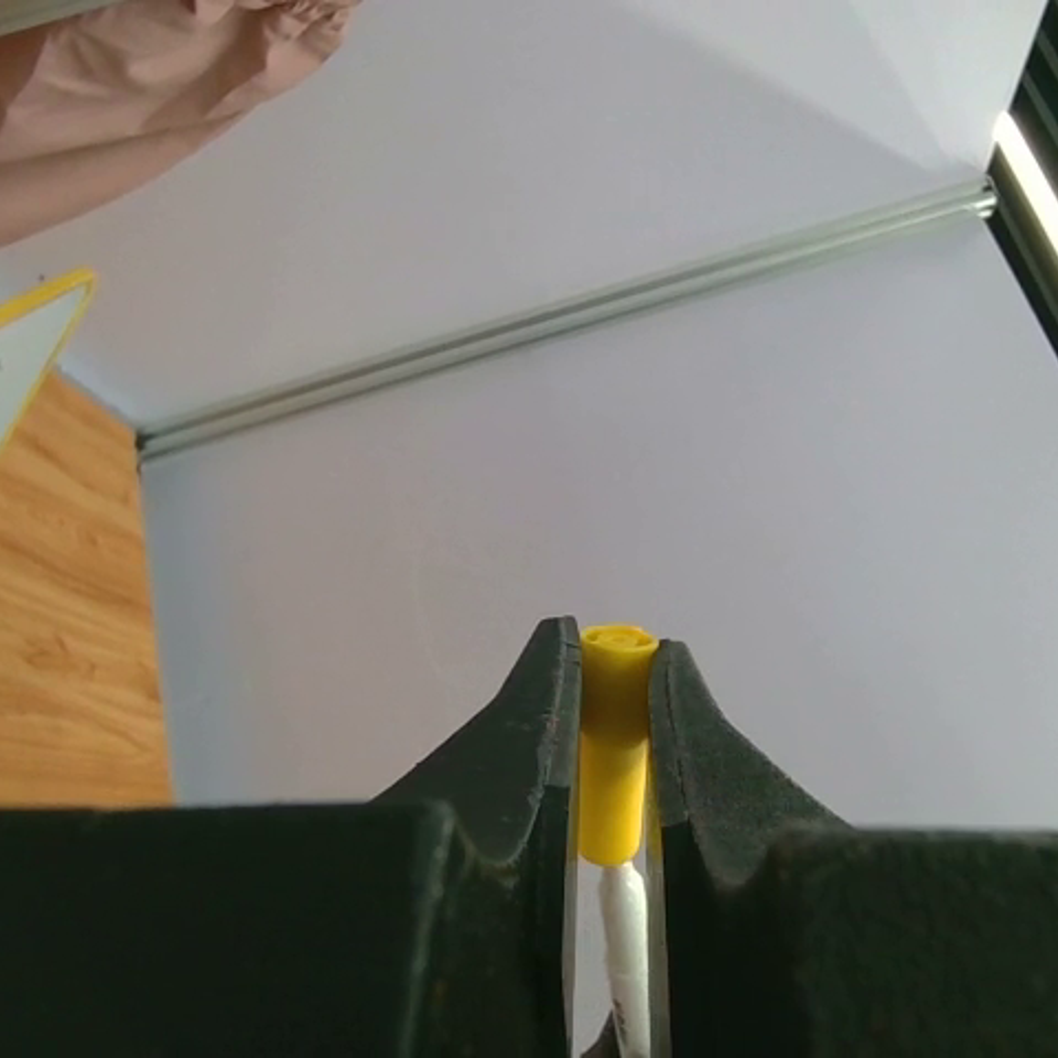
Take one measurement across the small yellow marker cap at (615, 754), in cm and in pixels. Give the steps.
Physical size ≈ 3.5 cm
Edge pixels: (612, 865), (620, 627)
Size in pixels = √((620 - 612)² + (865 - 627)²) = 238 px
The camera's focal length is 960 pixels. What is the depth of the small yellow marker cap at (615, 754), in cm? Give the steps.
Depth = focal length · physical size / size in pixels = 960 · 3.5 / 238 = 14.1 cm
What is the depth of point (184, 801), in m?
0.888
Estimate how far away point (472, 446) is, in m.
0.995
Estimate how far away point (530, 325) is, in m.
1.012
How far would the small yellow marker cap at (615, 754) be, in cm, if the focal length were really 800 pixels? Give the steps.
Depth = focal length · physical size / size in pixels = 800 · 3.5 / 238 = 11.8 cm
